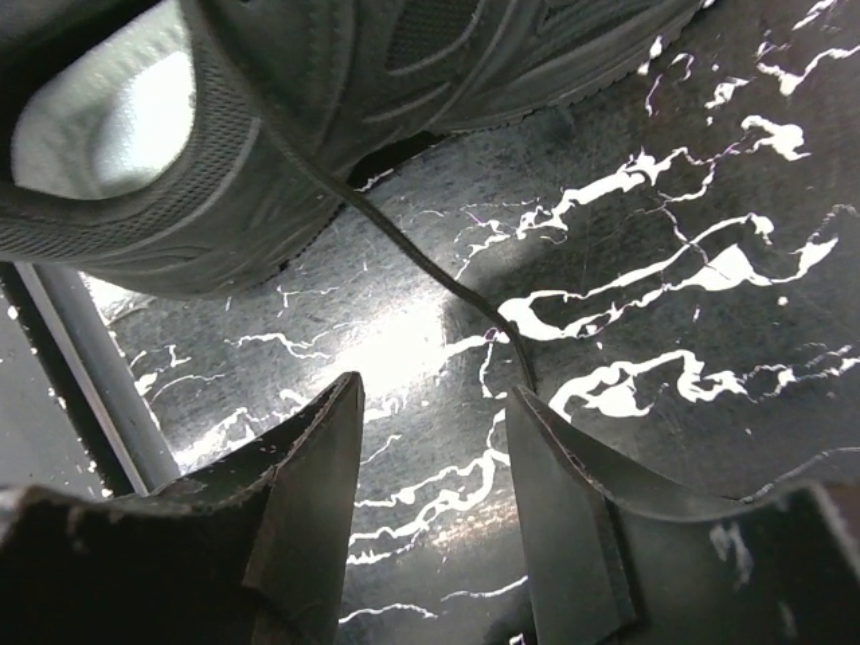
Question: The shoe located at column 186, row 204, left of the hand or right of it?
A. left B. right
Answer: A. left

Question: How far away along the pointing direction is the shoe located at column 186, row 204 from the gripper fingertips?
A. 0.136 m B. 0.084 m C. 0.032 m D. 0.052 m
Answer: C. 0.032 m

